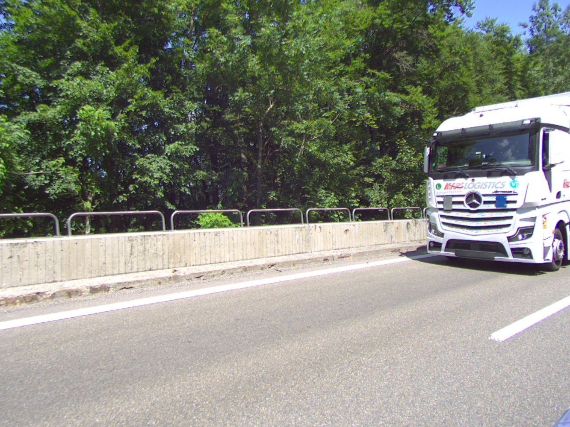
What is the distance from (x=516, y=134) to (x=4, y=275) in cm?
1142

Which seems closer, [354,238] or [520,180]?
[520,180]

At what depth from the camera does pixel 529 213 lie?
918 cm

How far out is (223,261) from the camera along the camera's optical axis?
911 centimetres

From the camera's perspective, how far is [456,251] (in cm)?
1028

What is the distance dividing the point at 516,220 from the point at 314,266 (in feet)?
14.0

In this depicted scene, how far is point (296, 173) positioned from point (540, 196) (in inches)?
391

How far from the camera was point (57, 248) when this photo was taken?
6.70m

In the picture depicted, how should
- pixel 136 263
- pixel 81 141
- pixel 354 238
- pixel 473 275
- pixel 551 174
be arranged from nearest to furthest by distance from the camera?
pixel 136 263 → pixel 473 275 → pixel 551 174 → pixel 81 141 → pixel 354 238

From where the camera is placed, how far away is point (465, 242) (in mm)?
10210

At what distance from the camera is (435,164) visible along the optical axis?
1082 cm

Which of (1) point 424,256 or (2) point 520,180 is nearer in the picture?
(2) point 520,180

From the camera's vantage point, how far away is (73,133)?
1103 cm

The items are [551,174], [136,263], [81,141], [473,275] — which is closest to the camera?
[136,263]

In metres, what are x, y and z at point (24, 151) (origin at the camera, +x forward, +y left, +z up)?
(12.97, 8.49, 1.93)

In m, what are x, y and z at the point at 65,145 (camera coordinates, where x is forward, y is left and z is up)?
(12.47, 6.81, 2.01)

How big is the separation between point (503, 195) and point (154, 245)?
7317 millimetres

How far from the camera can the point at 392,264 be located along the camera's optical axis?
10049 millimetres

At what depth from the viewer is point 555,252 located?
31.2 feet

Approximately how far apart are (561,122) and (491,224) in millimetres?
2612

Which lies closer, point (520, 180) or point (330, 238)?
point (520, 180)

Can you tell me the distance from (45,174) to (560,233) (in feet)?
44.8

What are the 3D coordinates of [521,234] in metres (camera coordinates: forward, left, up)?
(9.30, -4.82, -0.41)
